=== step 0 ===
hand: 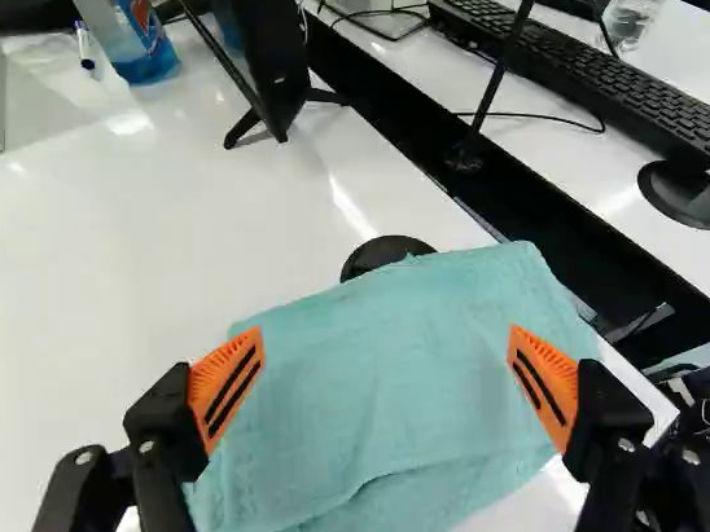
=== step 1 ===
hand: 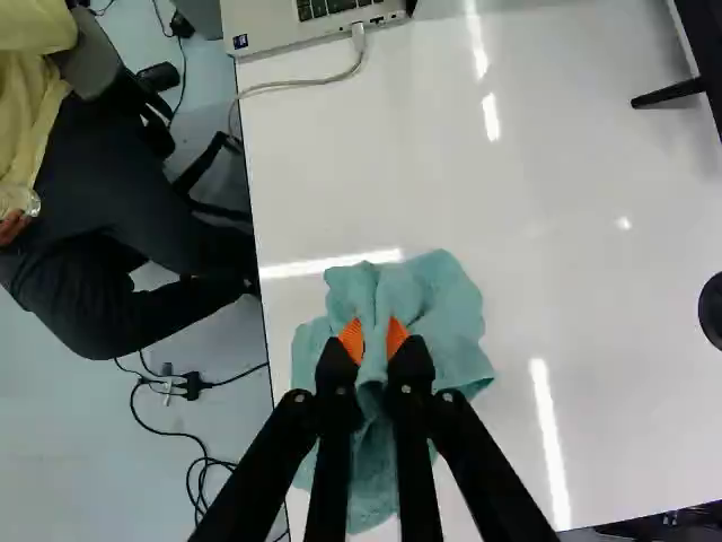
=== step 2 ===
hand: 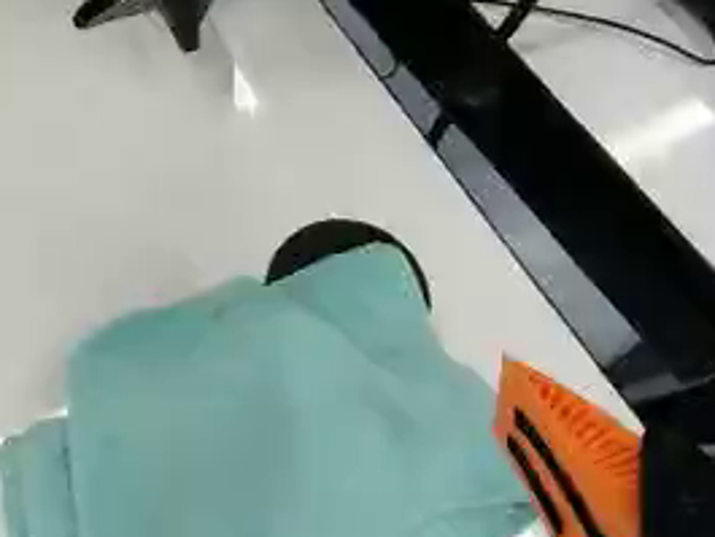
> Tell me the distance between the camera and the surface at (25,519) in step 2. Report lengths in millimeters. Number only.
280
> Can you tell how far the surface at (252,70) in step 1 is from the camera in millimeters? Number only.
331
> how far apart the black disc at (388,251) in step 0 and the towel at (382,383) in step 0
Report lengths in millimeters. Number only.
115
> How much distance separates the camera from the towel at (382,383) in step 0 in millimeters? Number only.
181
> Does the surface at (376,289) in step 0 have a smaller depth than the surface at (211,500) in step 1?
yes
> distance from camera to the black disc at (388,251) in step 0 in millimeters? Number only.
262
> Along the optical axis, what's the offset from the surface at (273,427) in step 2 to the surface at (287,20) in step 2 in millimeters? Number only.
136
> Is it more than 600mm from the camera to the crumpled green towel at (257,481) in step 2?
no
